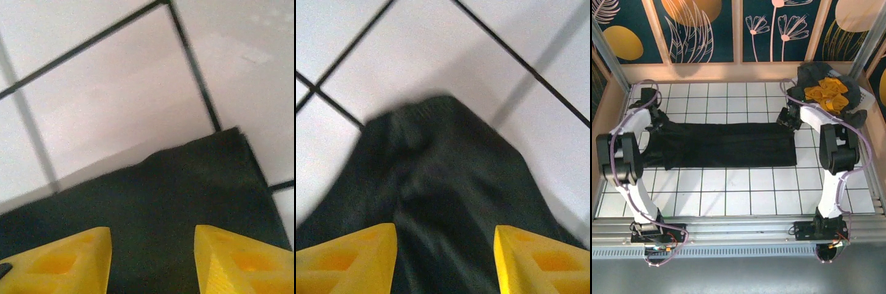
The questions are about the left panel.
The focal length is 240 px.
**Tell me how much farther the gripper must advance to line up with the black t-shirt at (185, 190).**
33mm.

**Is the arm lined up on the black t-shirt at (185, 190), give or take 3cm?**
Yes.

